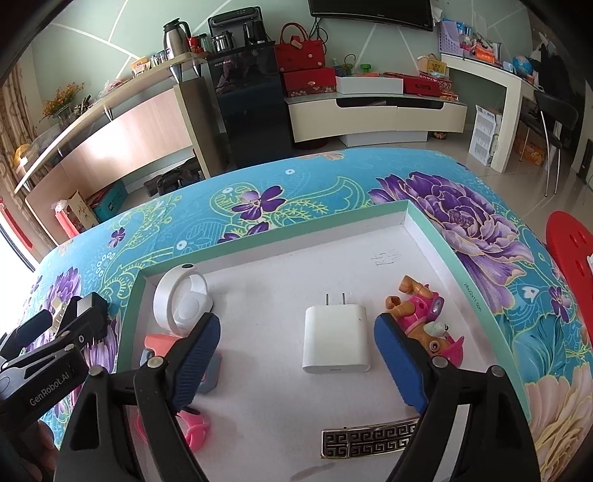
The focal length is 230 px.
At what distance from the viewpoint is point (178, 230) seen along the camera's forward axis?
26.7 cm

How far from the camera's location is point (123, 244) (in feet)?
0.889

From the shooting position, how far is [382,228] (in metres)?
0.216

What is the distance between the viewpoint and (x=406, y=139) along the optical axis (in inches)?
49.04

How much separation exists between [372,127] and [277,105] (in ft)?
1.868

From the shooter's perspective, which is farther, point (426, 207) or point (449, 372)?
point (426, 207)

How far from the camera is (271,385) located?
140 mm

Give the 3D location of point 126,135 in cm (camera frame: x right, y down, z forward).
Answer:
(-102.8, -72.8, 94.9)

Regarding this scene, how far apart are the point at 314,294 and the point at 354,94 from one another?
1.272 meters

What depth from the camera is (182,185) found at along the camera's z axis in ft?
3.460

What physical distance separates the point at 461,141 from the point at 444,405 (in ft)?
6.678

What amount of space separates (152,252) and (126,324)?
11.5cm

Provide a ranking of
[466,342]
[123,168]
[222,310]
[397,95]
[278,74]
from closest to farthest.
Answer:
1. [466,342]
2. [222,310]
3. [278,74]
4. [397,95]
5. [123,168]

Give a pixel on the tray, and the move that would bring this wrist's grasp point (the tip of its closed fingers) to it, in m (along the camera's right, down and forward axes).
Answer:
(278,237), offset (-0.017, -0.052, 0.077)

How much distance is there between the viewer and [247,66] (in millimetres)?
754

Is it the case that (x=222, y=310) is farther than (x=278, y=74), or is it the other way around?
(x=278, y=74)

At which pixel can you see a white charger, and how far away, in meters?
(336, 343), 0.128 meters

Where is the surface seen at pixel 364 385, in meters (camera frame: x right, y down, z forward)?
(0.047, 0.088, 0.129)

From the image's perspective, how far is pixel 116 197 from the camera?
125.9 cm
